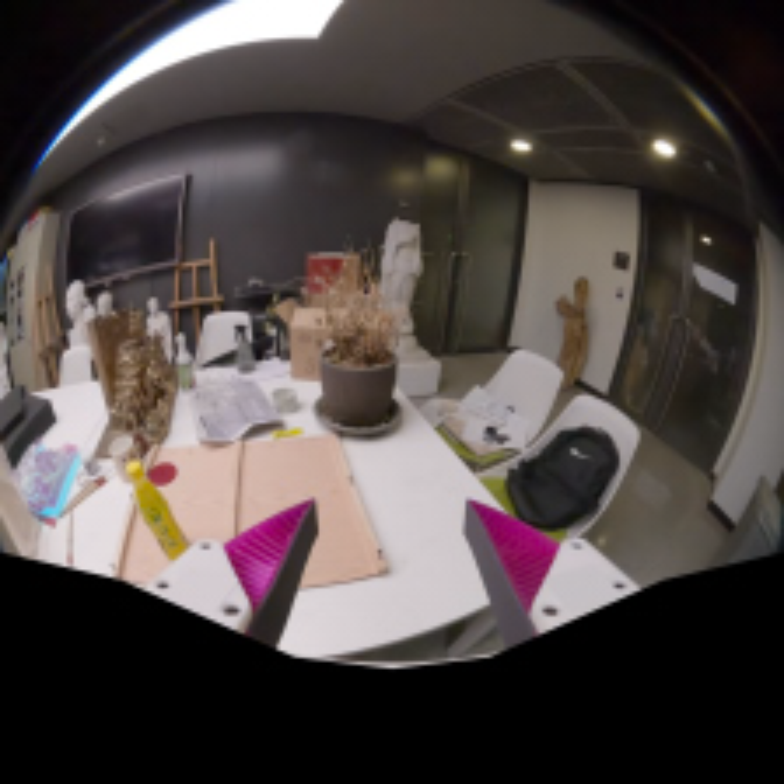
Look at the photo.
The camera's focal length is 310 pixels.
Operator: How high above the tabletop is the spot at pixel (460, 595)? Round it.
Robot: 0 centimeters
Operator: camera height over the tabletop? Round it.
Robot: 51 centimeters
